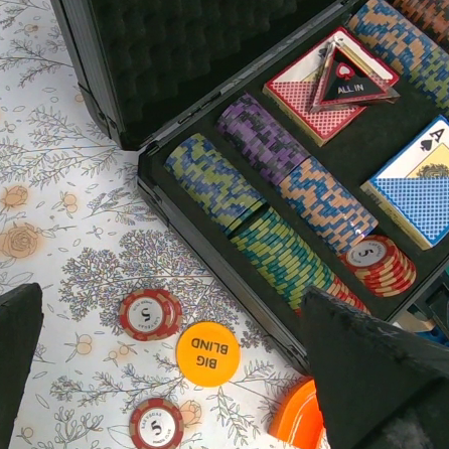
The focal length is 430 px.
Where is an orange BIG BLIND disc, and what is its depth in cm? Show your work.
Location: (207, 353)
Endpoints: (208, 321), (208, 387)
Size in pixels = 387 − 321 = 66 px
Physical size ≈ 4.9 cm
Depth = focal length × physical size ÷ size in pixels = 430 × 4.9 ÷ 66 = 31.9 cm
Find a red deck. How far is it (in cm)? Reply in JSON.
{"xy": [309, 94], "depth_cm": 33.4}
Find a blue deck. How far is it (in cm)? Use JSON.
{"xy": [434, 184], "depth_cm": 31.7}
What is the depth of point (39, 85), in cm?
38.9
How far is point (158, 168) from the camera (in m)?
0.316
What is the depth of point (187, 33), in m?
0.297
